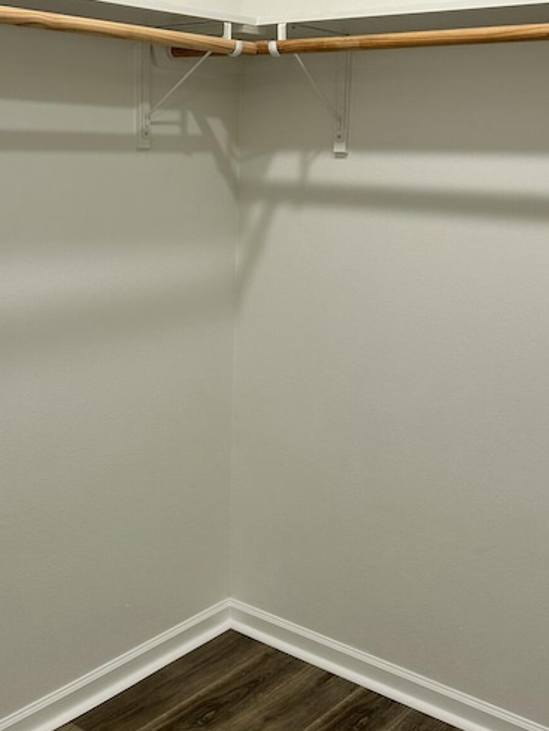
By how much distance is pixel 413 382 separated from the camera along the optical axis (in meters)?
2.63

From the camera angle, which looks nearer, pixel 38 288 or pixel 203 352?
pixel 38 288

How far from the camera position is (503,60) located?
2.36 m

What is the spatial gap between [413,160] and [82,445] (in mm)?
1089

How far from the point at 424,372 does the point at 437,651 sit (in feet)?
2.41

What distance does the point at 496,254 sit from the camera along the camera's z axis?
2434 millimetres

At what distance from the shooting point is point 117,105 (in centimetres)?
248

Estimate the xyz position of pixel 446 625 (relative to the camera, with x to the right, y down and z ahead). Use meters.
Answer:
(0.44, 0.67, 2.67)

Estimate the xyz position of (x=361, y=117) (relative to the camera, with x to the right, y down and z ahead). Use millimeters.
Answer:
(224, -639, 2619)

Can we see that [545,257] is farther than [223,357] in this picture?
No

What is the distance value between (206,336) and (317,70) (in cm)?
78

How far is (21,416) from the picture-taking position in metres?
2.37

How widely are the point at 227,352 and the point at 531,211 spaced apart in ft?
3.27

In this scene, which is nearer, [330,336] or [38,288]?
[38,288]

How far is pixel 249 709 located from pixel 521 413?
1.04 m

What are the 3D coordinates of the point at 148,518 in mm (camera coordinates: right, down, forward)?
(-345, 417, 2779)

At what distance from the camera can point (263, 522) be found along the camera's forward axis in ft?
9.93

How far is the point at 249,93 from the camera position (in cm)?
284

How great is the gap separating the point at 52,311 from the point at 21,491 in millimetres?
435

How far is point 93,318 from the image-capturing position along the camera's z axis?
8.21ft

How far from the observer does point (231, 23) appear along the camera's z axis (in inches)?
98.1
